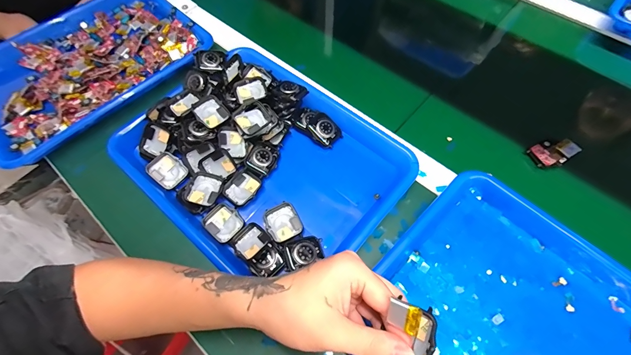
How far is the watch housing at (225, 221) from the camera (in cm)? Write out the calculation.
Edges: (210, 234), (236, 210)
True size ≈ 4.2 cm
Size in pixels = √((236 − 210)² + (234 − 210)²) = 35 px
Focal length ≈ 300 px
Depth = focal length × true size / size in pixels = 300 × 4.2 / 35 = 36.0 cm
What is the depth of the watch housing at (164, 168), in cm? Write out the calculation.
Edges: (155, 158), (180, 183)
True size ≈ 4.6 cm
Size in pixels = √((180 − 155)² + (183 − 158)²) = 35 px
Depth = focal length × true size / size in pixels = 300 × 4.6 / 35 = 39.4 cm
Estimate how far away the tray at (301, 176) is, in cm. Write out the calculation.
Edges: (230, 50), (390, 212)
True size ≈ 28.9 cm
Size in pixels = √((390 − 230)² + (212 − 50)²) = 228 px
Depth = focal length × true size / size in pixels = 300 × 28.9 / 228 = 38.0 cm
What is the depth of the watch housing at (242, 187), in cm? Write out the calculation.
Edges: (254, 174), (229, 200)
True size ≈ 4.5 cm
Size in pixels = √((254 − 229)² + (200 − 174)²) = 36 px
Depth = focal length × true size / size in pixels = 300 × 4.5 / 36 = 37.5 cm
